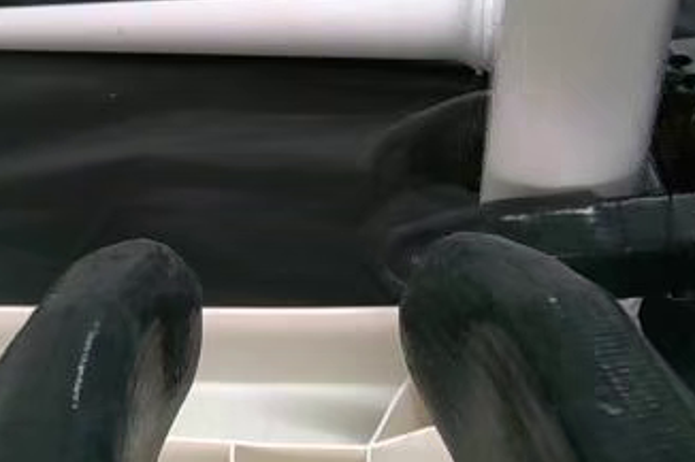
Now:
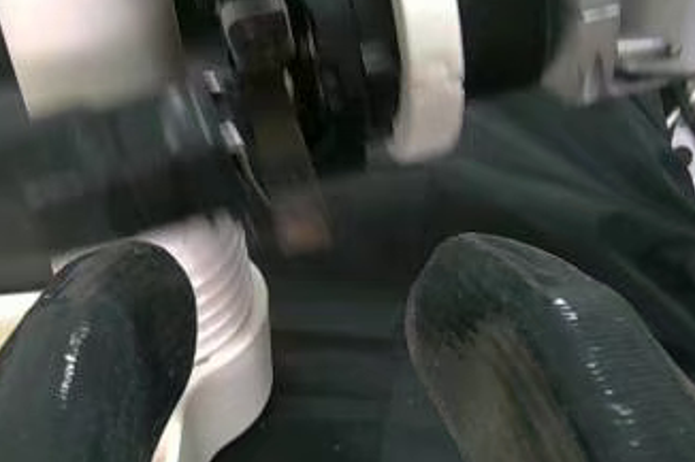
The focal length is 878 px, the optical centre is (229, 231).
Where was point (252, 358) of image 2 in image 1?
hidden
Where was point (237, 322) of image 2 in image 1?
hidden
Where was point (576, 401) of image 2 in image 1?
on the gripper
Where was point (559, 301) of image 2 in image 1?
on the gripper
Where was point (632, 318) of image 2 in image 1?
on the gripper
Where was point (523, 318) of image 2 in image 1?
on the gripper
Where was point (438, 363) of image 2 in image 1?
on the gripper
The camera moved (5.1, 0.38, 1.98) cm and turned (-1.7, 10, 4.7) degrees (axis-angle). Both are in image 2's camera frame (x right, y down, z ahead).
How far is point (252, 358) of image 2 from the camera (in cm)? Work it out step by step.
Same point in image 1: hidden, so can't triangulate
Estimated depth ≈ 24.7 cm
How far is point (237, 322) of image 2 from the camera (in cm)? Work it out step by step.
Same point in image 1: hidden, so can't triangulate
Estimated depth ≈ 23.7 cm
